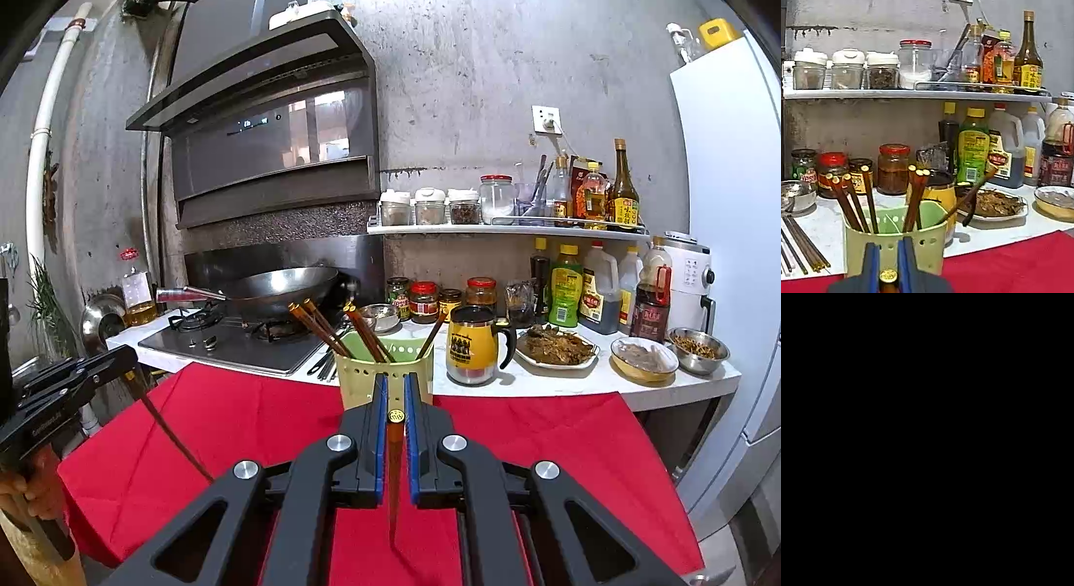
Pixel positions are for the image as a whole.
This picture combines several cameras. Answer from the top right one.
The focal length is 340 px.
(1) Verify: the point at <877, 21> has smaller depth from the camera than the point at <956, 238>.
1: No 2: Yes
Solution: 1
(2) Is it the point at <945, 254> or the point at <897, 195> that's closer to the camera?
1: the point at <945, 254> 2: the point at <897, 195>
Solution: 1
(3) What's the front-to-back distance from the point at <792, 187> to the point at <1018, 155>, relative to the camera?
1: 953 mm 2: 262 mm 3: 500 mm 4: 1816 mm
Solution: 2
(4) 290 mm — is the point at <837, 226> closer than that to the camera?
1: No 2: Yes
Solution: 1
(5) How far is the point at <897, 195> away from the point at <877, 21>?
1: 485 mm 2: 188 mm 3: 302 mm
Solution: 1
